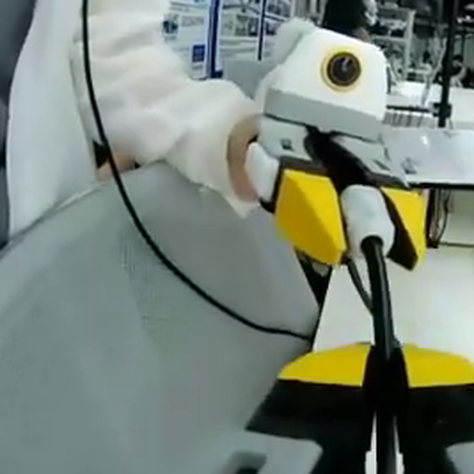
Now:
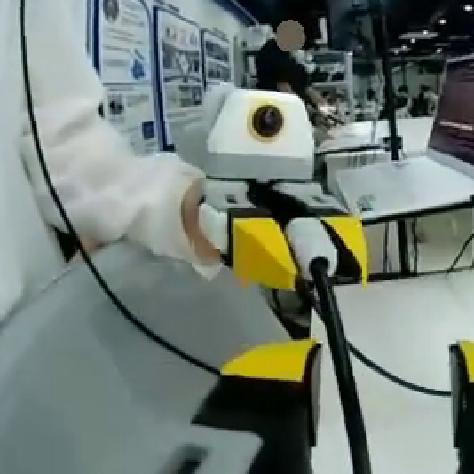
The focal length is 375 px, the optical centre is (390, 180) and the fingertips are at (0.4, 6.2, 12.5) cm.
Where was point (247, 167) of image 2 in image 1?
[310, 113]
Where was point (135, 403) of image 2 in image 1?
[144, 338]
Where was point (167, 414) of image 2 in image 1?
[181, 358]
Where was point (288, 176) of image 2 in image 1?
[351, 131]
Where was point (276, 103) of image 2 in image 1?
[355, 52]
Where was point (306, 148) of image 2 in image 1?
[378, 105]
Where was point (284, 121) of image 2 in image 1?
[361, 73]
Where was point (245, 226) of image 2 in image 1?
[297, 179]
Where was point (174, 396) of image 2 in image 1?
[189, 339]
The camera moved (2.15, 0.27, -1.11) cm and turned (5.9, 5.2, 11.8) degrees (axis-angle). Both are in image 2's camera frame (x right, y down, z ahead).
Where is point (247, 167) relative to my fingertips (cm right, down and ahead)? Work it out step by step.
Same point in image 1: (310, 113)
Lens distortion: too large to triangulate
Depth ≈ 24.4 cm
Right of the camera ≈ -9.8 cm
Down from the camera ≈ -0.9 cm
Offset = (right, down, depth) - fingertips = (-9.8, -0.9, 24.4) - (0.4, 6.2, 12.5) = (-10.2, -7.1, 11.9) cm
Would the fingertips close on that exact spot? no
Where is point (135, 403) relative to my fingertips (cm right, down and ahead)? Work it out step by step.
Same point in image 1: (144, 338)
Lens distortion: too large to triangulate
Depth ≈ 18.9 cm
Right of the camera ≈ -18.6 cm
Down from the camera ≈ 16.3 cm
Offset = (right, down, depth) - fingertips = (-18.6, 16.3, 18.9) - (0.4, 6.2, 12.5) = (-19.0, 10.1, 6.4) cm
Would the fingertips close on that exact spot? no
